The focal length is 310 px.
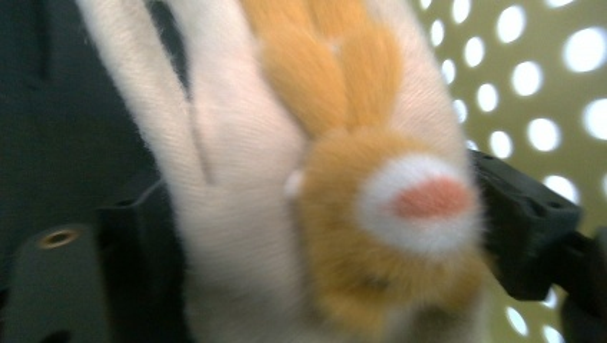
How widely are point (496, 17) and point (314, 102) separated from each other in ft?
0.183

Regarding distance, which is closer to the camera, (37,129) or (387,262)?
(387,262)

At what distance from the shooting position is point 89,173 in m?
0.094

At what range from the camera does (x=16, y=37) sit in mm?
102

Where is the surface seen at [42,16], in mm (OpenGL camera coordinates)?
(-90, 54, -107)

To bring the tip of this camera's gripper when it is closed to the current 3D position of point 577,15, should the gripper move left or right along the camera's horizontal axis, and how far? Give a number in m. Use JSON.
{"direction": "right", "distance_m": 0.047}

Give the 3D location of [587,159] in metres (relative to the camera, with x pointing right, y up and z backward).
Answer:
(0.063, 0.003, -0.069)

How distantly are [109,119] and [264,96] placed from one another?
0.055 meters

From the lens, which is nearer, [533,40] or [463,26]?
[533,40]

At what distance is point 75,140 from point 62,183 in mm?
14

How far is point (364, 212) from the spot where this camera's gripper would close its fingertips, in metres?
0.040

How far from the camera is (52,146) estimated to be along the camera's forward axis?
94mm

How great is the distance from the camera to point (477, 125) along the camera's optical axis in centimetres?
9.0

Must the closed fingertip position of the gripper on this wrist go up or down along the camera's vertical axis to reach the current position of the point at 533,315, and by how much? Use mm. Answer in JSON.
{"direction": "down", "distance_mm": 36}

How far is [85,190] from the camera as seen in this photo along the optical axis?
9.3 centimetres

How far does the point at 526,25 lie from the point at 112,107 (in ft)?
0.390

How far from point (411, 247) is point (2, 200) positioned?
117 mm

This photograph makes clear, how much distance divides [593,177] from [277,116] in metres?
0.073

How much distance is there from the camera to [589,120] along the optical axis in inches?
2.62

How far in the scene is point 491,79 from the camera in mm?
89

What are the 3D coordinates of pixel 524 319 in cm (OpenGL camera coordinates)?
(6.0, -4.0, -8.3)

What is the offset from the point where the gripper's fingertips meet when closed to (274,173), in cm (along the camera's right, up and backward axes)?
(-1.7, 0.1, 3.5)

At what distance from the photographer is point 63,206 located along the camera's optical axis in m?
0.092

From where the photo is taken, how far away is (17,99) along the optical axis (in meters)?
0.097

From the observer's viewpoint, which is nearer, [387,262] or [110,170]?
[387,262]
